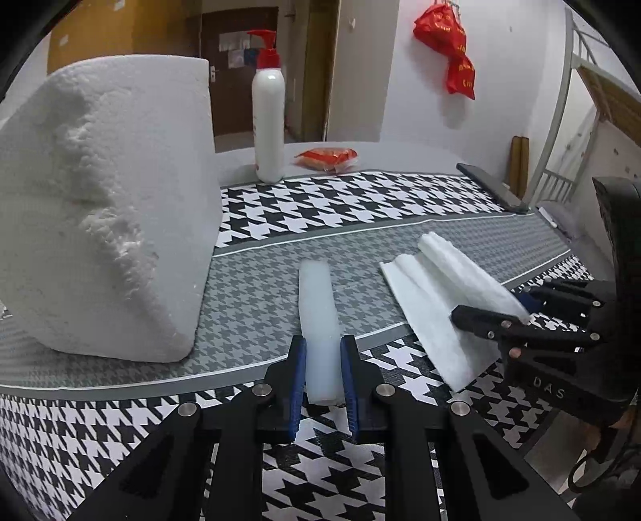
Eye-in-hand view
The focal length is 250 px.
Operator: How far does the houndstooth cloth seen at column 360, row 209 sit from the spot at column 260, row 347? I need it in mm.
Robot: I'd say 183mm.
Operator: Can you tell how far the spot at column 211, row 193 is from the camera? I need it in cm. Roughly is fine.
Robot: Depth: 19cm.
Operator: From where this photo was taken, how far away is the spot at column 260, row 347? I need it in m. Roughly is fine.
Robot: The camera is 0.15m from the spot at column 260, row 347.
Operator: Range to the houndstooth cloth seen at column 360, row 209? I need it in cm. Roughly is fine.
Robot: The houndstooth cloth seen at column 360, row 209 sits about 26cm away.
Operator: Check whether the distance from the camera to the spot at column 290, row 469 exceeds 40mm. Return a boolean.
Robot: True
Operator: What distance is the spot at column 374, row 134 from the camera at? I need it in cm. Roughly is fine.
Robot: It's 122cm away.
